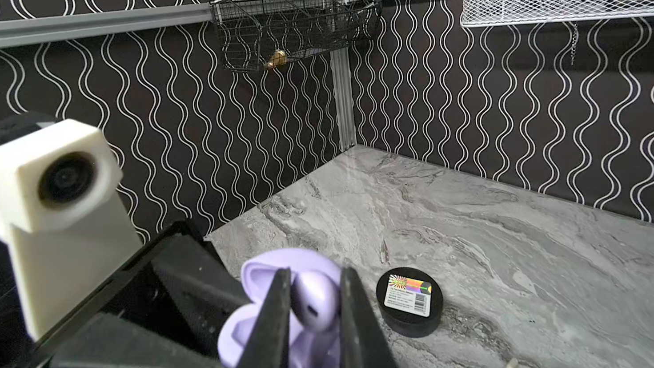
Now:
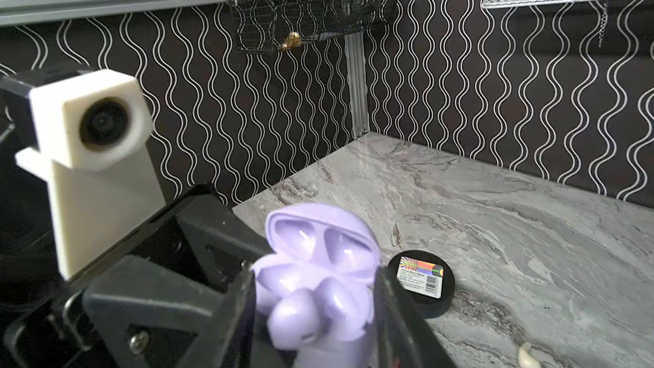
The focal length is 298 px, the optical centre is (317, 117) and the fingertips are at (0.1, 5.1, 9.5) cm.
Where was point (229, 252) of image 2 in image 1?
[207, 300]
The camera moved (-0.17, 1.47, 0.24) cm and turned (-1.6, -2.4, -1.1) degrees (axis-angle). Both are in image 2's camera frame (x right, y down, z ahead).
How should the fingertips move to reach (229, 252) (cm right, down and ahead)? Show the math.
Match in image 1: (207, 300)
Lens distortion: small, but non-square pixels can throw off triangulation
Estimated depth: about 13.4 cm
Right of the camera: about -3.9 cm
Down from the camera: about 5.7 cm
Offset = (right, down, depth) - fingertips = (-3.9, 5.7, 13.4) - (0.1, 5.1, 9.5) = (-4.0, 0.6, 3.9) cm
If I closed now, would that point be between the fingertips? no
